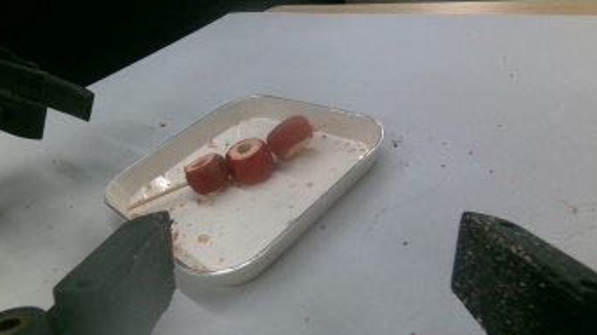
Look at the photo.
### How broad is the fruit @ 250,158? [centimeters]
2.9 centimeters

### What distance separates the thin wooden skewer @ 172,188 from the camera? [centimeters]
26.3 centimeters

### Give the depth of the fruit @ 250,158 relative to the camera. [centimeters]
23.5 centimeters

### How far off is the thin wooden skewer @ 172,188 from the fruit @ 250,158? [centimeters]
6.5 centimeters

